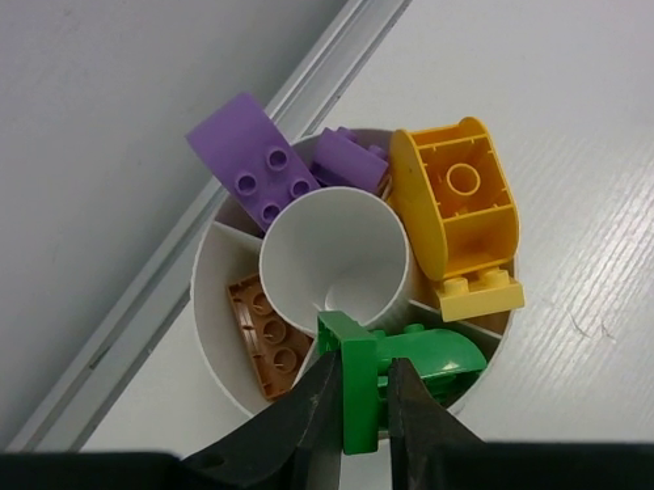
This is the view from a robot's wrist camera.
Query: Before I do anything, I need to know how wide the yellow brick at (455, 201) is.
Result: 4.7cm
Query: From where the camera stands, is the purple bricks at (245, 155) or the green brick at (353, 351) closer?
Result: The green brick
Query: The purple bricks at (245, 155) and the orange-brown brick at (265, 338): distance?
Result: 9.0cm
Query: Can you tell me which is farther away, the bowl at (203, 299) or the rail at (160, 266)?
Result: The rail
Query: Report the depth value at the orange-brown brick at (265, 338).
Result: 25.0cm
